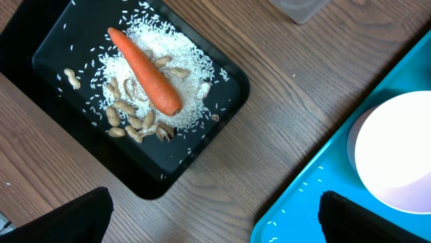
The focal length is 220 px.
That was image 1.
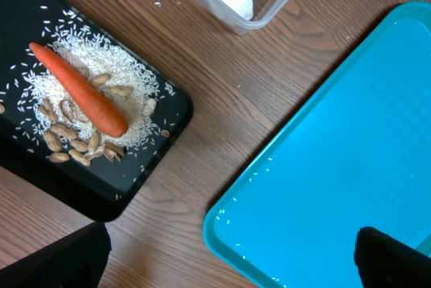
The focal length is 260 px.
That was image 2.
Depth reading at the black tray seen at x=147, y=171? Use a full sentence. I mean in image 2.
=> In camera coordinates, the black tray seen at x=147, y=171 has a depth of 12.9 inches.
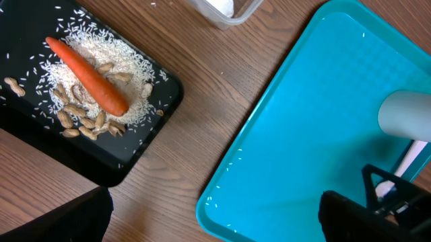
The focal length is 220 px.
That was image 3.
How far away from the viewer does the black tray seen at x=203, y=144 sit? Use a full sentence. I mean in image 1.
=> From where the picture was taken, the black tray seen at x=203, y=144 is about 10.8 inches away.
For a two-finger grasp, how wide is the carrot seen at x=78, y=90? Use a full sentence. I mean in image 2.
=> To fit around the carrot seen at x=78, y=90, the fingers should spread 1.0 inches.
